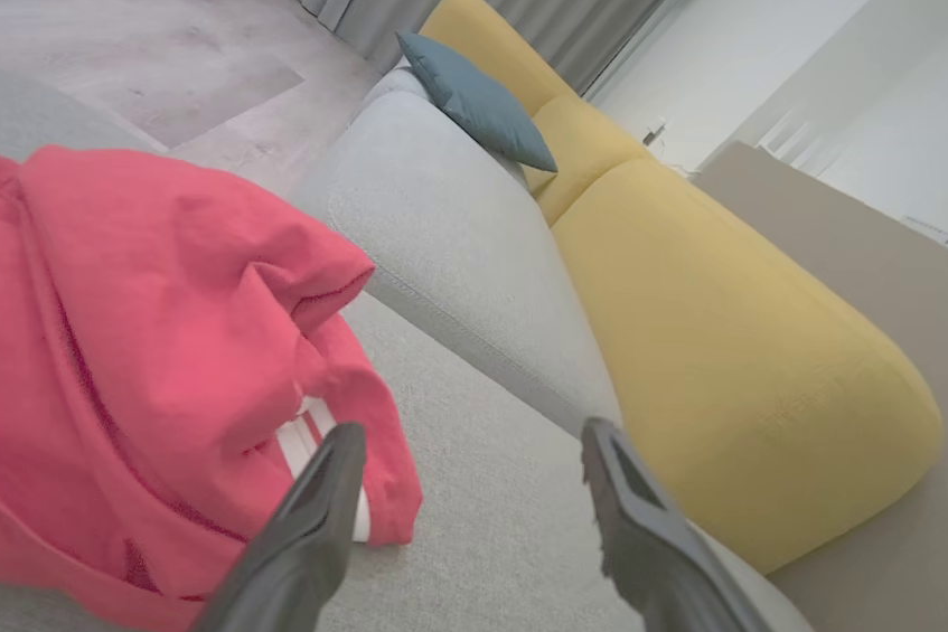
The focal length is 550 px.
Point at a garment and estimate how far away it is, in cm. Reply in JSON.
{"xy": [34, 345], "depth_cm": 15.4}
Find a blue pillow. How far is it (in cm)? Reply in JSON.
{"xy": [475, 104], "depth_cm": 155.4}
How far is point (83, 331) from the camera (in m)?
0.15
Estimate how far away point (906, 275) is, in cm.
99.4
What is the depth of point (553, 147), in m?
2.01
